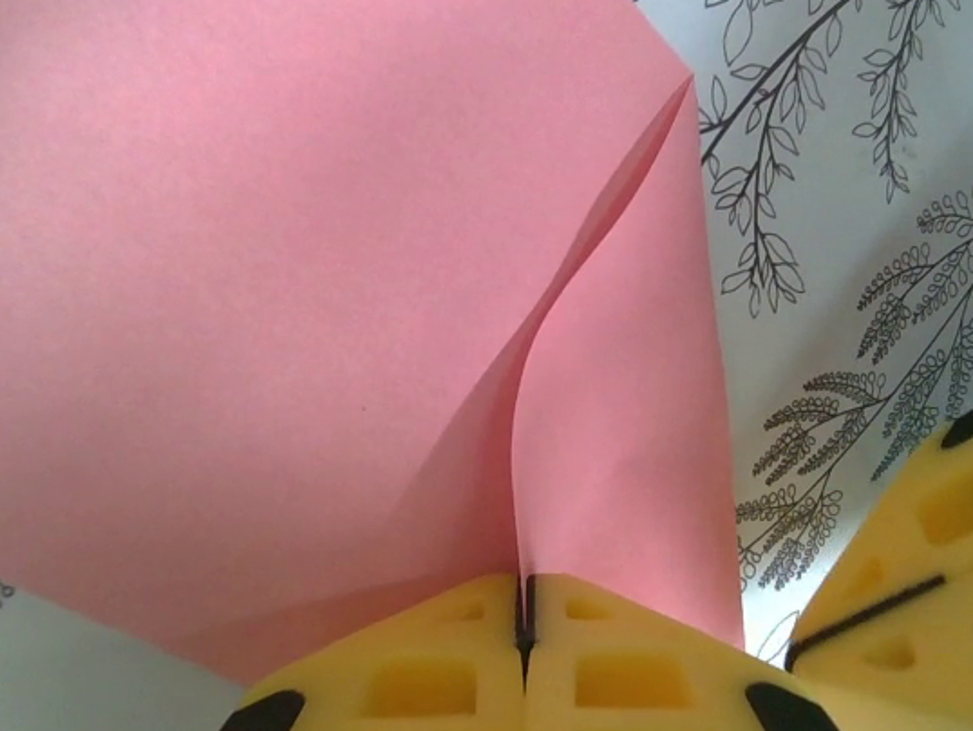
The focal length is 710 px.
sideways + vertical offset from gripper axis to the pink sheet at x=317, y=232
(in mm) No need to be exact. left by 24, up by 49
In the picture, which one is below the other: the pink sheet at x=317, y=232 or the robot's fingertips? the robot's fingertips
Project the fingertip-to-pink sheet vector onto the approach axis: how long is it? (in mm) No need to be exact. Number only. 8
